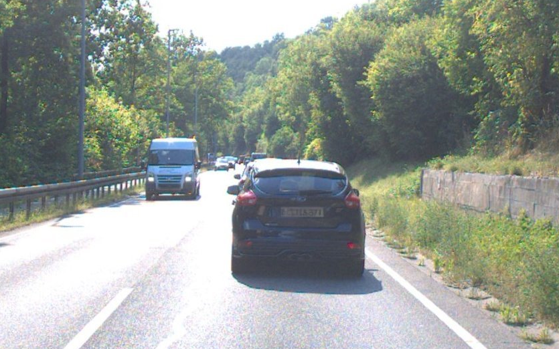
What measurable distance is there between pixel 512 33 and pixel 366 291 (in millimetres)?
15301

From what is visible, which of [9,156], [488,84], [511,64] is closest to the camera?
[511,64]

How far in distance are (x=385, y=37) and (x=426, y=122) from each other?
5.47 m

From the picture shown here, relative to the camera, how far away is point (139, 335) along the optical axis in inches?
361

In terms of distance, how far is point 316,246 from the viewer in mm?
13565

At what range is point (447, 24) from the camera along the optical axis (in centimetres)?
3775

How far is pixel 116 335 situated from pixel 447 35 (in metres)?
30.5

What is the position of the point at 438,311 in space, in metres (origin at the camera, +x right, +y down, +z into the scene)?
(1.58, 1.30, 10.77)

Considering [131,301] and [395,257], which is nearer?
[131,301]

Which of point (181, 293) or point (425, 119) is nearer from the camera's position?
point (181, 293)

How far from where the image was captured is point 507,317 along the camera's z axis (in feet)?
35.2

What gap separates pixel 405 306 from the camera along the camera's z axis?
11.2 metres

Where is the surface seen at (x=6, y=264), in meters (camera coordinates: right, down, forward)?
(-3.86, 1.21, 15.35)

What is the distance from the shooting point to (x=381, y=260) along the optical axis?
16325 millimetres

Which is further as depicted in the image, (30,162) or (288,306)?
(30,162)

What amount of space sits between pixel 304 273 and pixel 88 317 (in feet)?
14.7

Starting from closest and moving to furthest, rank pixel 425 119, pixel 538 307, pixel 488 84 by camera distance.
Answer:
pixel 538 307 → pixel 488 84 → pixel 425 119

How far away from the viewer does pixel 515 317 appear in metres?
10.7

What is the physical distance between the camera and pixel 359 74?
52.2 meters

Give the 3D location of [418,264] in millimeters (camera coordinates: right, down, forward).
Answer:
(2052, 1266, 15975)

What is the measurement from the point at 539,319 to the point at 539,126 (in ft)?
59.0

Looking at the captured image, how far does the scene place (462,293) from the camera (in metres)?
12.3

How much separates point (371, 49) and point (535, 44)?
1121 inches
